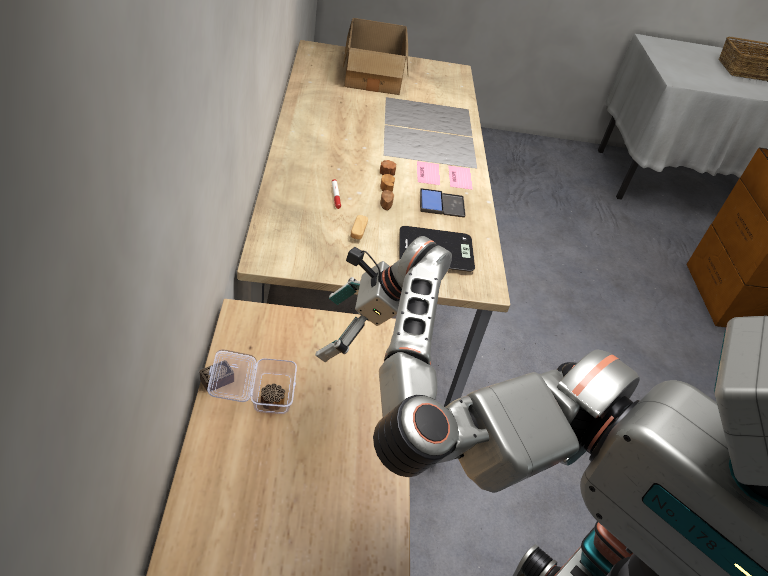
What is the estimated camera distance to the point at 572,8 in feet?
12.593

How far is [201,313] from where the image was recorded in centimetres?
139.4

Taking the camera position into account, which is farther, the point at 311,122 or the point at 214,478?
the point at 311,122

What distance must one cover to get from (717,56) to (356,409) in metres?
3.486

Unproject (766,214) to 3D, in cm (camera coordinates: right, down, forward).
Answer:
(170.6, -32.8, 298.4)

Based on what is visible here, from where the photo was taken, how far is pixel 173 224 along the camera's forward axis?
3.463 ft

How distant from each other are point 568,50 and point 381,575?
3599mm

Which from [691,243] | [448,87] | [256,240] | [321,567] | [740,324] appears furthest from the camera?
[691,243]

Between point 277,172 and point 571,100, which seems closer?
point 277,172

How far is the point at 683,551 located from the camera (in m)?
1.045

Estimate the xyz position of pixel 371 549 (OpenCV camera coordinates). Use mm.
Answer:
(-23, 473, 1210)

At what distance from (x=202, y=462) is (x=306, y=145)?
1289 mm

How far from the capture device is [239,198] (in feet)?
5.692

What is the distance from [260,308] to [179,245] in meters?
0.502

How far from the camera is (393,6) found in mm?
3851

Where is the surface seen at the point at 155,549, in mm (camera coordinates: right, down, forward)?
(-394, 451, 1153)

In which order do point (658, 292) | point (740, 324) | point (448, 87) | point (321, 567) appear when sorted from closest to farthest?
point (740, 324), point (321, 567), point (448, 87), point (658, 292)

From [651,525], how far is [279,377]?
0.785m

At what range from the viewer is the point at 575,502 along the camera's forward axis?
243.8 centimetres

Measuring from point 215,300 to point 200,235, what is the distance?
0.991 ft

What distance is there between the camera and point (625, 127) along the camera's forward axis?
12.675 ft

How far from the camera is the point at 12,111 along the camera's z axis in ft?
1.657

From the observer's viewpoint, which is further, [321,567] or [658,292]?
[658,292]
